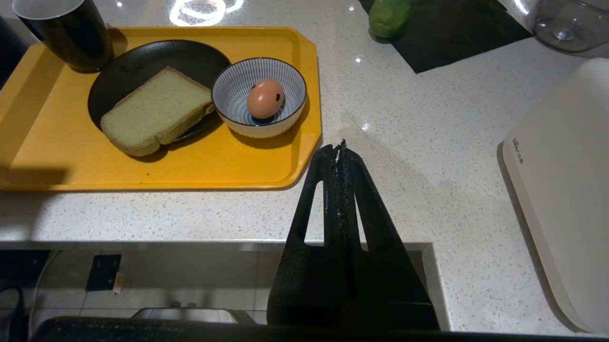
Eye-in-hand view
<question>What's the camera's distance to the point at column 244, row 274? Use mm.</question>
<answer>1152</answer>
<question>How far into the scene is the point at column 230, row 80, counting from the camera? Use mm.</question>
<answer>394</answer>
<question>In this image, which is closer: the point at column 331, row 117 or the point at column 482, row 23?</question>
<answer>point at column 331, row 117</answer>
<question>please estimate depth for the point at column 152, row 193
Use mm.</question>
<answer>366</answer>
<question>Give me the depth of the point at column 171, row 75. Use mm.</question>
<answer>427</answer>
<question>For this image, determine the depth of the point at column 510, row 106. Use mm.</question>
<answer>442</answer>
<question>What's the as-the-crow-flies distance from the point at column 244, row 274 to the point at column 230, row 80? Use mm.</question>
<answer>919</answer>
<question>What distance is there between the point at column 152, row 193 and the point at column 331, row 117? Use mm.</question>
<answer>245</answer>
